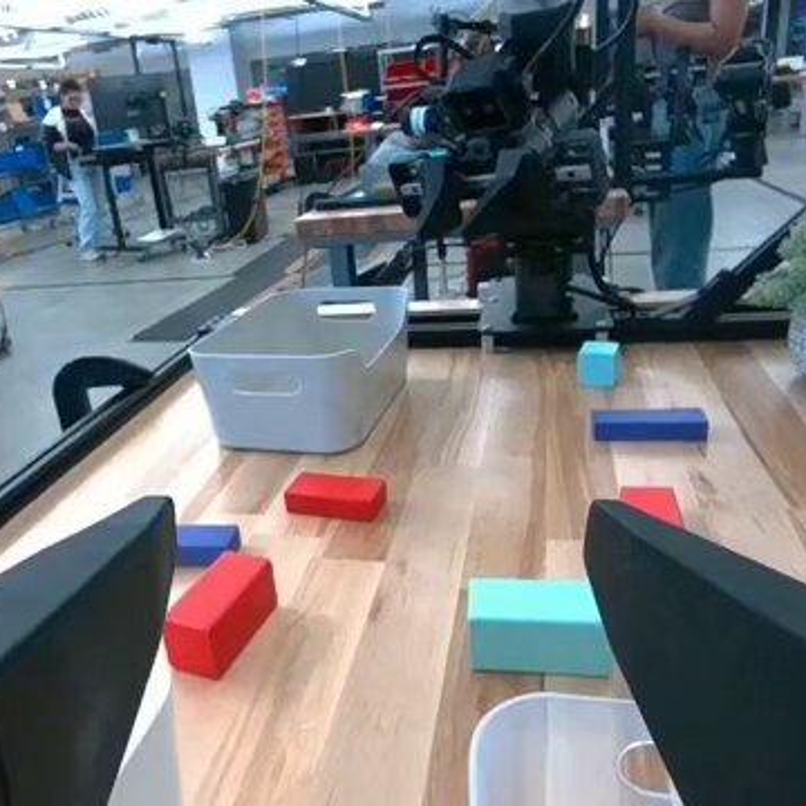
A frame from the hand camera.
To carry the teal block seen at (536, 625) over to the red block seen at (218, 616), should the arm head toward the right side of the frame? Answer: No
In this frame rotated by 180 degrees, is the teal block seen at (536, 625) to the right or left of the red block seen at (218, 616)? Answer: Left
